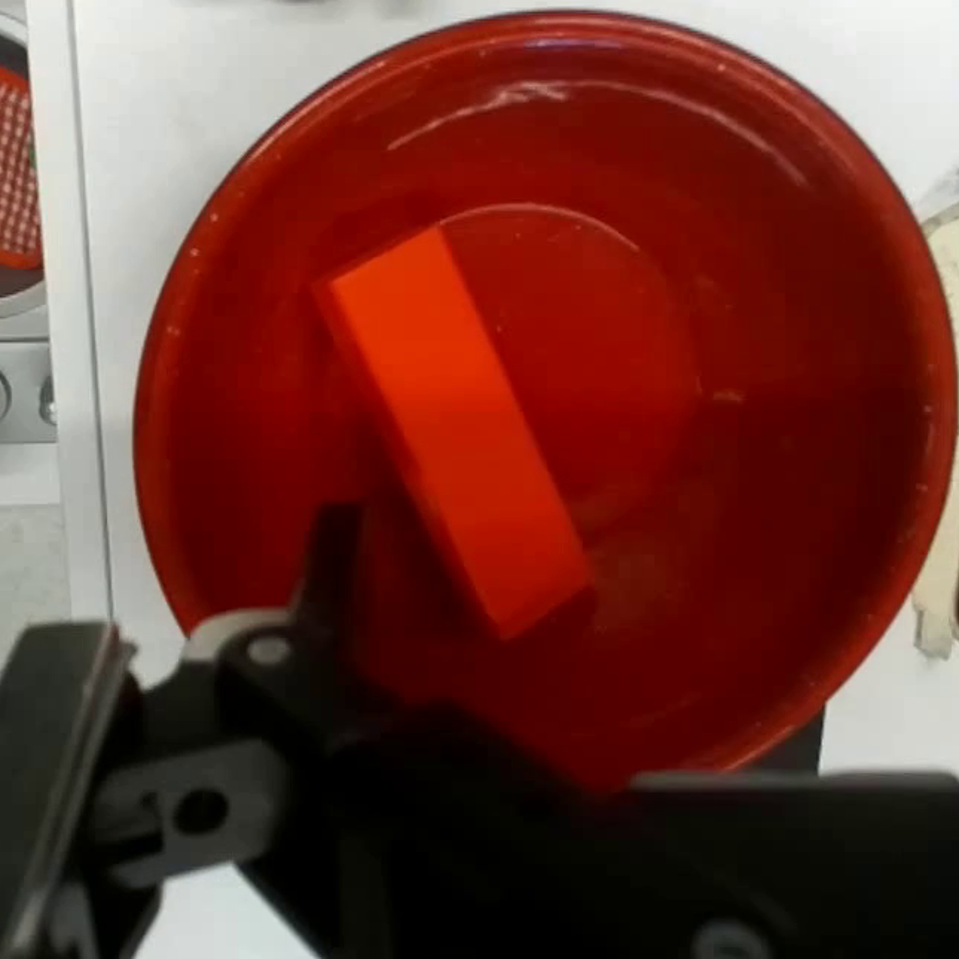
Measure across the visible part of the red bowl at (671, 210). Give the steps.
Actual size ≈ 14.9 cm
Edges: (191, 233), (935, 522)
Apparent size = √((935 - 191)² + (522 - 233)²) = 798 px
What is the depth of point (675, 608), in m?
0.237
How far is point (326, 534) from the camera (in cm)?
14.0
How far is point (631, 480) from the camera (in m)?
0.252
